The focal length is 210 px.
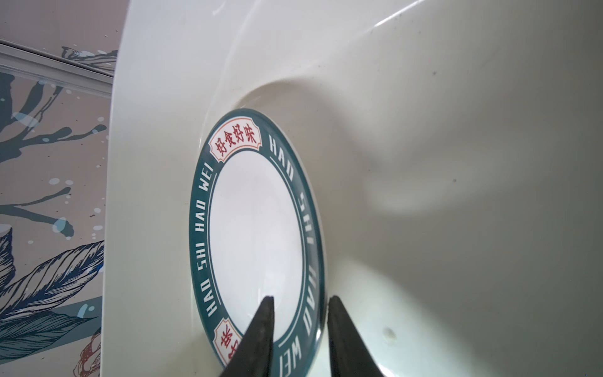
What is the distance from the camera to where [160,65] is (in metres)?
0.150

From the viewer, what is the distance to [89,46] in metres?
0.355

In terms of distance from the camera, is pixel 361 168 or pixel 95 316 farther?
pixel 95 316

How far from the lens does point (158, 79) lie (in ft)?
0.536

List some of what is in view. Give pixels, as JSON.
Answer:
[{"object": "dark teal lettered ring", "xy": [258, 228]}]

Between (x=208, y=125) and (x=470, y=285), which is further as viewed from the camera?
(x=208, y=125)

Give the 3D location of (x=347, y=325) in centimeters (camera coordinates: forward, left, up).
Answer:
(7.5, -1.7, -4.6)

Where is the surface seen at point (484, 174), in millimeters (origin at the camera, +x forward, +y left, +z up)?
(76, -66, 4)

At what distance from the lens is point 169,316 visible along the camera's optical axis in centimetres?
22.6

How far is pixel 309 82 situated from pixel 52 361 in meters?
0.761

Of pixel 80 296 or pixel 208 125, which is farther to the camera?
pixel 80 296

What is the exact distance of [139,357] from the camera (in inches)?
8.10

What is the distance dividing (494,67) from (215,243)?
0.209 m

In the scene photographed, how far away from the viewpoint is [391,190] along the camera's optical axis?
9.9 centimetres

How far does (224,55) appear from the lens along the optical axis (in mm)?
138

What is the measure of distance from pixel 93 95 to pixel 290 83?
1.860ft

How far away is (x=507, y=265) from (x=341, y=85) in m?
0.098

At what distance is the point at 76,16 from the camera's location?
11.26 inches
